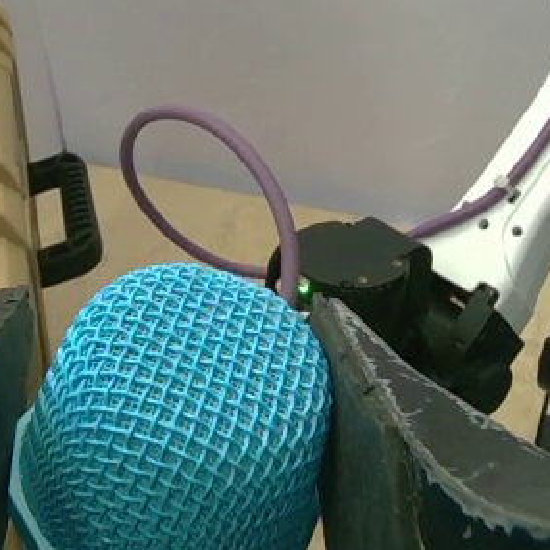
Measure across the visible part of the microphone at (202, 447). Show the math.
Real size ≈ 4.3 cm
Opposite edges: (14, 447), (324, 447)
Size in the image = 324 − 14 = 310 px
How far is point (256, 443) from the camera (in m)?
0.107
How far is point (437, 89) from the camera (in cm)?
94.3
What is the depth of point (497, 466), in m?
0.075
